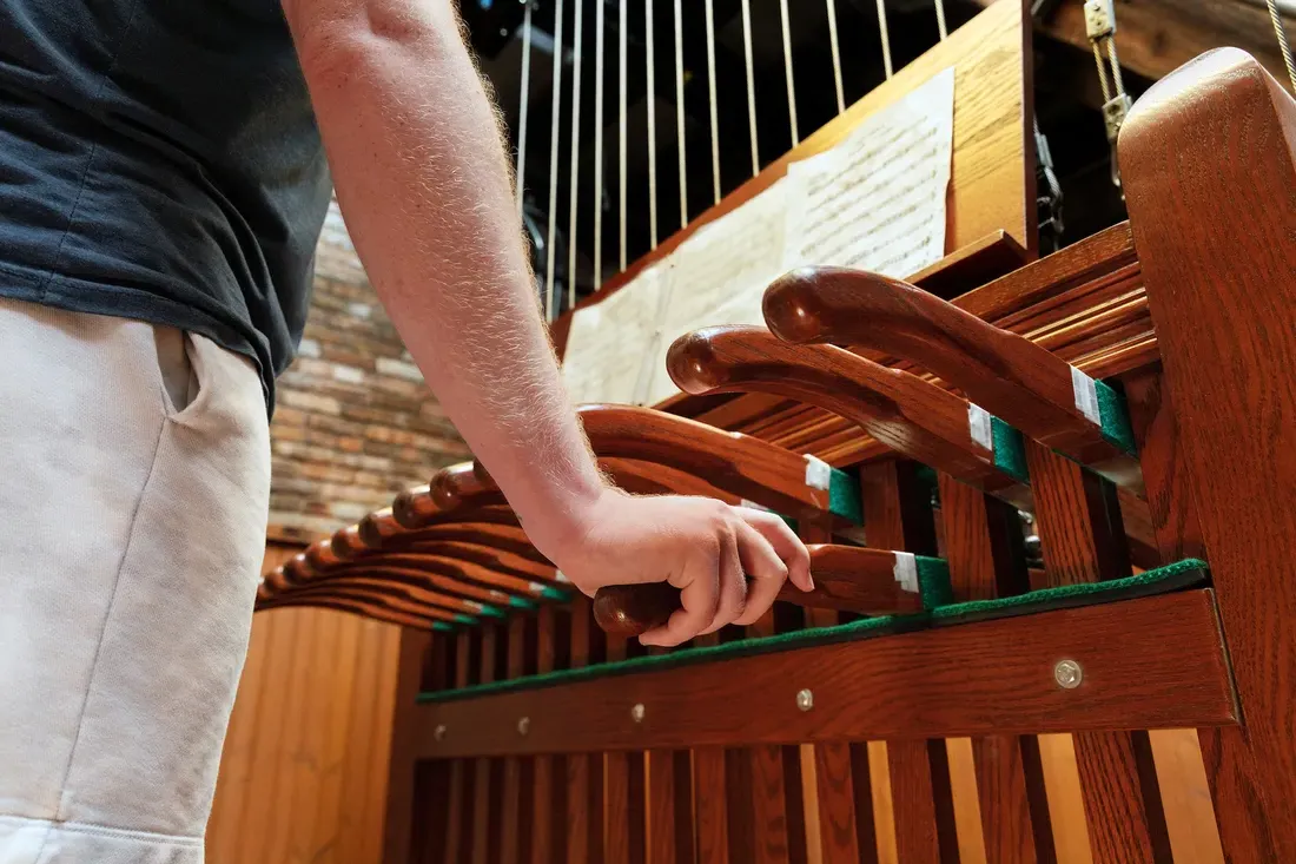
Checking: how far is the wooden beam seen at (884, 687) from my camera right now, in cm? about 125.5 centimeters
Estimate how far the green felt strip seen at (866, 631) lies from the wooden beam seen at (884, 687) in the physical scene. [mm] about 61 millimeters
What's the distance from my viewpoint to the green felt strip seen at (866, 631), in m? about 1.286 meters
